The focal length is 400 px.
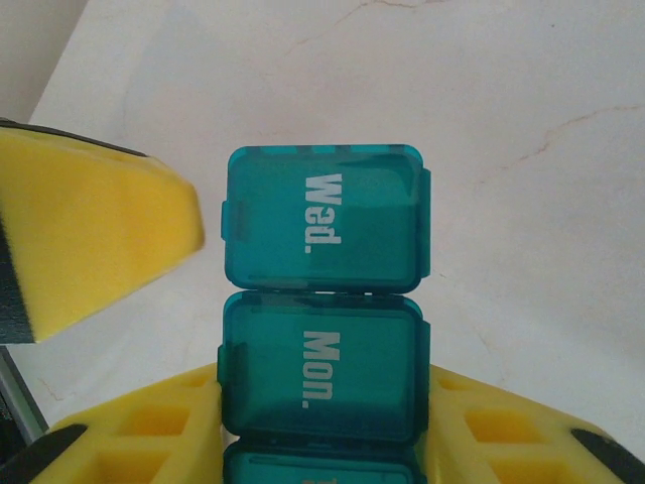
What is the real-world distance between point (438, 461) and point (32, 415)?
40.1cm

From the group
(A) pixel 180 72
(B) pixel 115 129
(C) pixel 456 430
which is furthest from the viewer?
(B) pixel 115 129

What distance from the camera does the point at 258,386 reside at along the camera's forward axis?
0.076 m

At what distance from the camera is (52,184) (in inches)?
3.32

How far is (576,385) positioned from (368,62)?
209mm

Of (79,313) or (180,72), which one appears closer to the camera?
(79,313)

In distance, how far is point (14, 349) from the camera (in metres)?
0.380

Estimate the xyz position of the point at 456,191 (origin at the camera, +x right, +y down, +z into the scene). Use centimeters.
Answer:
(7.0, -2.6, 20.4)

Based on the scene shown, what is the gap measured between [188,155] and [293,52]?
0.375ft

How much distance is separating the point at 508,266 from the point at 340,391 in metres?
0.140

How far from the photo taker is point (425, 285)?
20.1 centimetres

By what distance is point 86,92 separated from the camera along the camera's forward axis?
0.431 meters

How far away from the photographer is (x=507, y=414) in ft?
0.231

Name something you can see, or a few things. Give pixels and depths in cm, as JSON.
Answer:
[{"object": "pill box", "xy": [320, 333], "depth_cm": 7.5}, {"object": "table", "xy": [524, 121], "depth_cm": 19.5}]

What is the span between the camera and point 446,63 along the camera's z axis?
22.4 centimetres

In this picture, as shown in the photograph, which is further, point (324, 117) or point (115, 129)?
point (115, 129)

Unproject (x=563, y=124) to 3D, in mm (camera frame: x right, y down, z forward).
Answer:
(115, -56, 186)

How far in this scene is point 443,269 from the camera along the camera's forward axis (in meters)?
0.199
